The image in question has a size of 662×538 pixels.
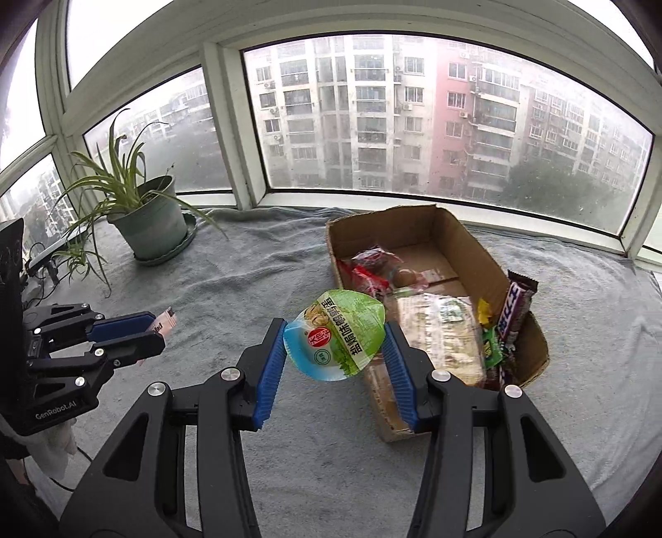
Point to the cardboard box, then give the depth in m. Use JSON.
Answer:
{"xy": [455, 236], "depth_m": 0.309}

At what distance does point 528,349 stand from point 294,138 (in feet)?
1.477

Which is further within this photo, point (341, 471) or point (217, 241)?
point (217, 241)

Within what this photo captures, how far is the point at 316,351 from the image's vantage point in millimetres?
105

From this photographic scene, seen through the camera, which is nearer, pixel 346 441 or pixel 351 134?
pixel 346 441

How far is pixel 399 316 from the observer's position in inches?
9.38

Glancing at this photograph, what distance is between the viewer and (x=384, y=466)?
16.3 cm

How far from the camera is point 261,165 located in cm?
44.9

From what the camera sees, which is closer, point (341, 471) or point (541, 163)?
point (341, 471)

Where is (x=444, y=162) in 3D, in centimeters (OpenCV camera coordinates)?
(18.4, -16.4, 37.0)

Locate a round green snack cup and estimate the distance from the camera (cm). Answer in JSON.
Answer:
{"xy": [337, 333], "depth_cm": 10.7}

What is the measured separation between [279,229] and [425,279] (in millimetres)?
244

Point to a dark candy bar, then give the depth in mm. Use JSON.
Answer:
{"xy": [515, 308], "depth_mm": 191}

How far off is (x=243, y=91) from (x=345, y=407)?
46.5 cm

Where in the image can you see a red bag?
(370,269)

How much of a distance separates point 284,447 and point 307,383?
7.0 centimetres

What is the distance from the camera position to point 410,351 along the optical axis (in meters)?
0.102

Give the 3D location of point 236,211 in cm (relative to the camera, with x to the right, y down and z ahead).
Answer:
(-18.2, -9.5, 45.3)

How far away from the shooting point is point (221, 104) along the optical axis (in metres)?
0.322

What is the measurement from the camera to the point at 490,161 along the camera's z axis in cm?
34.0

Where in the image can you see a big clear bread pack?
[443,331]

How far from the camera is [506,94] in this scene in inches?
10.04

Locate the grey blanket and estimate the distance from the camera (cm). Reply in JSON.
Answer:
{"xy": [248, 265], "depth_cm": 36.4}
